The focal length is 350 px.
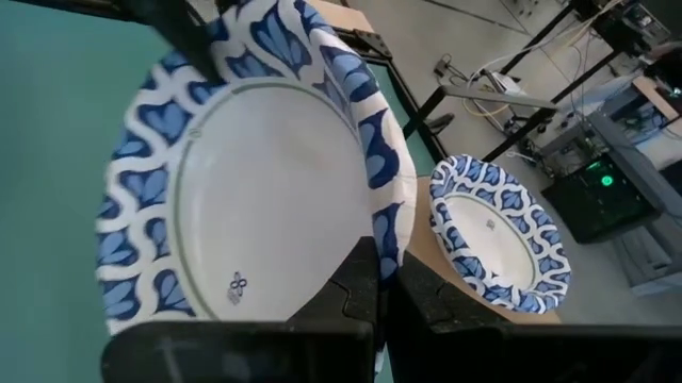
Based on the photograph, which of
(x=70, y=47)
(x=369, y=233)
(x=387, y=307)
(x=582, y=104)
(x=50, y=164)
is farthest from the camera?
(x=582, y=104)

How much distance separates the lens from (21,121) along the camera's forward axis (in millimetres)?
281

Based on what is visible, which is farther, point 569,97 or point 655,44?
point 569,97

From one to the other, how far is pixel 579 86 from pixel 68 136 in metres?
3.448

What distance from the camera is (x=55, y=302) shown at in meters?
0.233

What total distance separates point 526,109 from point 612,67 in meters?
0.648

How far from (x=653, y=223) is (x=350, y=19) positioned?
10.313 feet

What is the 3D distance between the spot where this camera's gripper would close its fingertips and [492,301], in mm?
250

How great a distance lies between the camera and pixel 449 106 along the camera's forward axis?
2626 mm

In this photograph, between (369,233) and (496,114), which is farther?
(496,114)

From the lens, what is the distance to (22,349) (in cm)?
21.4

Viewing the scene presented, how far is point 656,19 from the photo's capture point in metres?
2.289

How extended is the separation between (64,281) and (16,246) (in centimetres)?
4.0

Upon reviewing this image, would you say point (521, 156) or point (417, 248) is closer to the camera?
point (417, 248)

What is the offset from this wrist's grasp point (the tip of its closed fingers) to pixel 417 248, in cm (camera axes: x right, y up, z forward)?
(6.4, -4.0, 25.2)

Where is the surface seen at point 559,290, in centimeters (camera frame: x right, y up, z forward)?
(20.7, -9.6, 33.1)

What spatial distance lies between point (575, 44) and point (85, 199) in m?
3.684

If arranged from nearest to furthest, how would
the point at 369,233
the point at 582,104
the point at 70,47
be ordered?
1. the point at 369,233
2. the point at 70,47
3. the point at 582,104

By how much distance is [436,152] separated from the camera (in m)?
0.534

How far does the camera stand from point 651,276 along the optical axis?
2.581m

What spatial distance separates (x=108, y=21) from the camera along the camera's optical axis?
37.7cm

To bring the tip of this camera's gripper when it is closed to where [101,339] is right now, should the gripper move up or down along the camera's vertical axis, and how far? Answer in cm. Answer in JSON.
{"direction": "down", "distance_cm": 8.3}

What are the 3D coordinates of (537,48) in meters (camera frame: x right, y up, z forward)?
(1.733, 1.309, 3.097)

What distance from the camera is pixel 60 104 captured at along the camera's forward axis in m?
0.304

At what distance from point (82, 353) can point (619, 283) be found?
3146 millimetres

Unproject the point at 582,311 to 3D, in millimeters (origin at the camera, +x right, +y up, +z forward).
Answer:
(1427, -720, 2063)

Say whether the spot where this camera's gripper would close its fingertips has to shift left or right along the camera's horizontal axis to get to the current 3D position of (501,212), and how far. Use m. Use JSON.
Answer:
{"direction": "right", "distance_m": 0.170}
